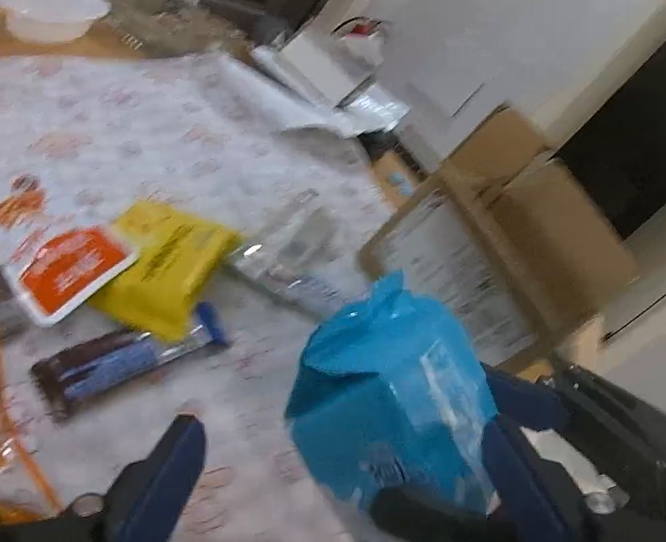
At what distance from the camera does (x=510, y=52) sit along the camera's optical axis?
144.8 centimetres

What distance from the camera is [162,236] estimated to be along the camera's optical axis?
227 mm

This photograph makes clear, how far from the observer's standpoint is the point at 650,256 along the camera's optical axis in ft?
5.29

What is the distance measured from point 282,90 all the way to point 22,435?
15.80 inches

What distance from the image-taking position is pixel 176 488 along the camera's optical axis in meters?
0.09

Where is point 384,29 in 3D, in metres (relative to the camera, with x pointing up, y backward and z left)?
(1.256, -1.875, -0.254)

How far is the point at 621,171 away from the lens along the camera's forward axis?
212.4cm

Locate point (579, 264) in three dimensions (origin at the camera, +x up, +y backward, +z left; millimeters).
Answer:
(10, -350, -237)

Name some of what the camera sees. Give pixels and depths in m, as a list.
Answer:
- tablecloth (129,132): 0.300 m

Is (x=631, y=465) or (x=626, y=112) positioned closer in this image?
(x=631, y=465)

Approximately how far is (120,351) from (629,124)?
8.685 ft

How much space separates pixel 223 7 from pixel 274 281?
2.05 m

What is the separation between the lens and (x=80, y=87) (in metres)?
0.30

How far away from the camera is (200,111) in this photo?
1.248 feet

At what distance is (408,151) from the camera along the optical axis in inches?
73.60

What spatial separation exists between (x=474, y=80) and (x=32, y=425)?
6.106ft

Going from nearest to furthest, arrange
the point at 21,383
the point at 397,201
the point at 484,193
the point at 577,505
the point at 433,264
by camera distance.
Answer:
the point at 577,505 → the point at 21,383 → the point at 433,264 → the point at 484,193 → the point at 397,201

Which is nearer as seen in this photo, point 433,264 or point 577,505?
point 577,505
